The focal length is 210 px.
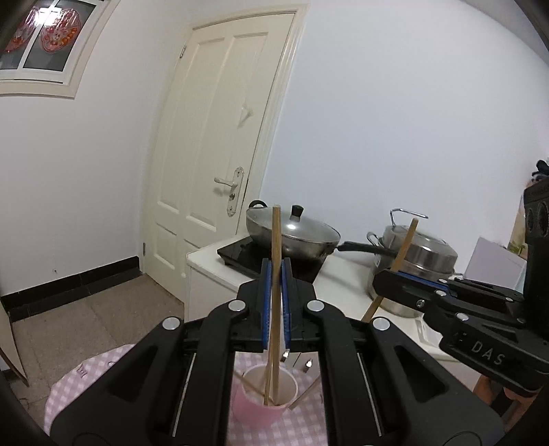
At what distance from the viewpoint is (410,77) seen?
66.9cm

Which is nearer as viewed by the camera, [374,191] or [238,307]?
[238,307]

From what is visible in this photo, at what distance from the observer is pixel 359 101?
2.566 feet

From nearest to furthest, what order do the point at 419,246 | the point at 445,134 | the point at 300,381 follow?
the point at 300,381 < the point at 419,246 < the point at 445,134

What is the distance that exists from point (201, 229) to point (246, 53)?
1.058 metres

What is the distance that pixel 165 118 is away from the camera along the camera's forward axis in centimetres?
121.4

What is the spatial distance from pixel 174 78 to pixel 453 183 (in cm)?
177.3

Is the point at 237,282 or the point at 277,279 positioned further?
the point at 237,282

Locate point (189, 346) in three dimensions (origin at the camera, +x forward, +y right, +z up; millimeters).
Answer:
(62, -32, -49)

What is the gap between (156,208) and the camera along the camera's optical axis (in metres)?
1.325

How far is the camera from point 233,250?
24.10 inches

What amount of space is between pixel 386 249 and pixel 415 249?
10.4 cm

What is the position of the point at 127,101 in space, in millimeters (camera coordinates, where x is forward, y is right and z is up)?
(1014, -999, 736)

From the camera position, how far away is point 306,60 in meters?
0.838

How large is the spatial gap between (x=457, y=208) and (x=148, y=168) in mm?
1861

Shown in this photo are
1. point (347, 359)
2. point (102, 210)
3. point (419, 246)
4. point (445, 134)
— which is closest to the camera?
point (347, 359)

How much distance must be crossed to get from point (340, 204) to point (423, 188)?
377 mm

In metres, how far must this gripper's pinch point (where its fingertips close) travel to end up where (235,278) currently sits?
0.454

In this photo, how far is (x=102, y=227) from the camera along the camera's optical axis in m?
1.132

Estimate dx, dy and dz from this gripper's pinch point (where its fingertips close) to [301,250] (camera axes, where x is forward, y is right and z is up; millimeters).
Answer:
(442, 69, -72)

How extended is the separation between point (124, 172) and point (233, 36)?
117.4 cm

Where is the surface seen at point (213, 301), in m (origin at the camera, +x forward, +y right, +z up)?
(0.545, -0.179, -0.255)

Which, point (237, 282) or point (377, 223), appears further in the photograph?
point (377, 223)

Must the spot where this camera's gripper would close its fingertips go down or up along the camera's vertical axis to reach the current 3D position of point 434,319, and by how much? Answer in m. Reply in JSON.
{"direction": "down", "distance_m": 0.018}

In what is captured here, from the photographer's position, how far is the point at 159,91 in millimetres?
1201

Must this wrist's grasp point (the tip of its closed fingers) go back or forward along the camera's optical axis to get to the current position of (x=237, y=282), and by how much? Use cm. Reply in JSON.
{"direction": "forward", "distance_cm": 39.5}

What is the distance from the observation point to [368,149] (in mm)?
799
